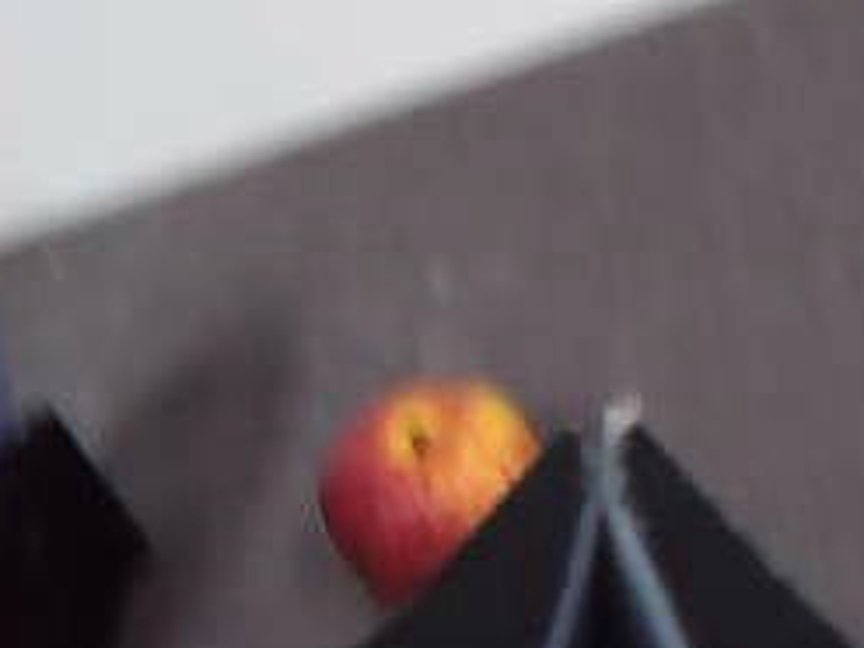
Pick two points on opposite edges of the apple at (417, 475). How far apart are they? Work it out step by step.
Physical size: about 7.1 cm
Edges: (341, 552), (502, 391)
Apparent size = sqrt((502 - 341)^2 + (552 - 391)^2) = 228 px
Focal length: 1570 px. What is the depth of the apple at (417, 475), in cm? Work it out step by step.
Distance = focal length * physical size / apparent size = 1570 * 7.1 / 228 = 48.9 cm
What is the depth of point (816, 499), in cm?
51.8
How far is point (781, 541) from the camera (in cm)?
50.9
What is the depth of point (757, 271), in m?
0.628
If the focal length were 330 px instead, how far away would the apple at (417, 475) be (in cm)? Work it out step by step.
Distance = focal length * physical size / apparent size = 330 * 7.1 / 228 = 10.3 cm
